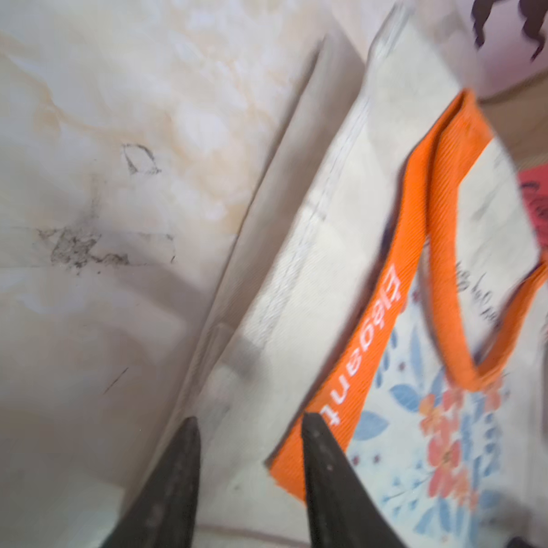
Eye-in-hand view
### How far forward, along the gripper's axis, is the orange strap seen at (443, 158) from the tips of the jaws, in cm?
About 12.0cm along the axis.

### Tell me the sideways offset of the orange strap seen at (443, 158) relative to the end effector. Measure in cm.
I'd say 11.2cm right.

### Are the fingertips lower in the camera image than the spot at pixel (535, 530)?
No.

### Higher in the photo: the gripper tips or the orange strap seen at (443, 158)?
In the photo, the orange strap seen at (443, 158) appears higher than the gripper tips.

